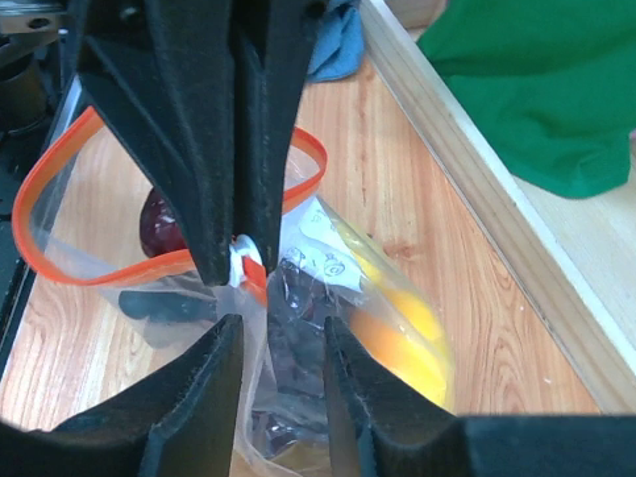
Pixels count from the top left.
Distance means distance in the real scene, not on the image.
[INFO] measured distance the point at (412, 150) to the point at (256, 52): 40.2 centimeters.
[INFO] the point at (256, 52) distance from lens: 12.4 centimeters.
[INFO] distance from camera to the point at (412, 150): 51.0 centimeters.
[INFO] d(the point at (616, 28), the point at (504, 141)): 13.7 centimeters.
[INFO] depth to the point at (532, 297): 44.6 centimeters.
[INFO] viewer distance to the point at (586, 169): 52.7 centimeters.
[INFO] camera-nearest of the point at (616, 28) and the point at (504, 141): The point at (616, 28).
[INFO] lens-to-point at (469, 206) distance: 48.4 centimeters.
